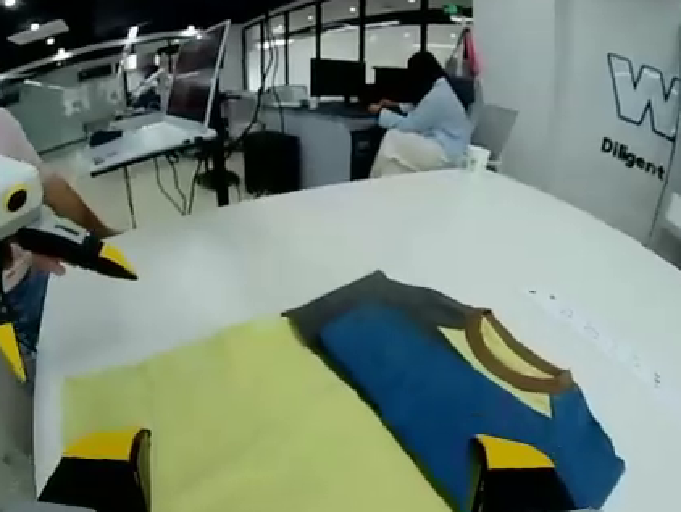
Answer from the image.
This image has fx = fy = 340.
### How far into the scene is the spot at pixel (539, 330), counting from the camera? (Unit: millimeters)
Approximately 352 mm

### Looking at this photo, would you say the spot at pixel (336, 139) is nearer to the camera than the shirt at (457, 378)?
No

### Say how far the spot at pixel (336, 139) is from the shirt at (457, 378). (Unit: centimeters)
Approximately 213.4 cm

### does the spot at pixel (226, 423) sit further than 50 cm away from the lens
No

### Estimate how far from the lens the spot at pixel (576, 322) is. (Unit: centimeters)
Approximately 36.8 cm

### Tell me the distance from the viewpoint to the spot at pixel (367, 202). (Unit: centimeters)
Approximately 66.0 cm

